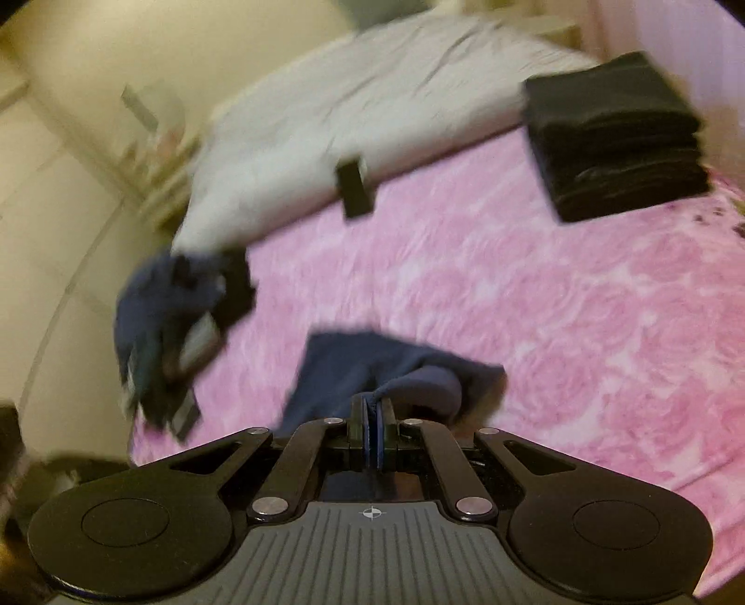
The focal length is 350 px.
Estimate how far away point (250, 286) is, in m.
0.786
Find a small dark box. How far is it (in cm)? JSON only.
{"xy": [356, 189], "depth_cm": 78.3}
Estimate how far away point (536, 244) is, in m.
0.514
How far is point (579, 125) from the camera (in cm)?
39.9
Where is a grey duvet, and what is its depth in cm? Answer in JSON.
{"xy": [354, 107], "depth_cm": 99.5}
